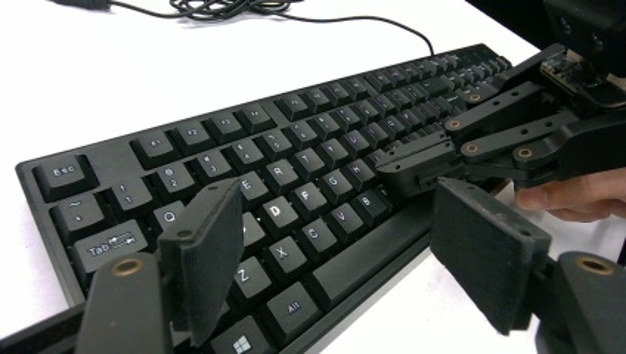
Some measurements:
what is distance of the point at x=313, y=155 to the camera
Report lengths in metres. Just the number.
0.179
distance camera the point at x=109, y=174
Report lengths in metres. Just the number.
0.141
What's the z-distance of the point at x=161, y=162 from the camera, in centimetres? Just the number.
15.3
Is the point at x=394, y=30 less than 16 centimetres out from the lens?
no
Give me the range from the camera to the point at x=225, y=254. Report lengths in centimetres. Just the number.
8.3
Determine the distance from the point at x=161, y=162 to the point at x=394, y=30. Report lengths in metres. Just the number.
0.315
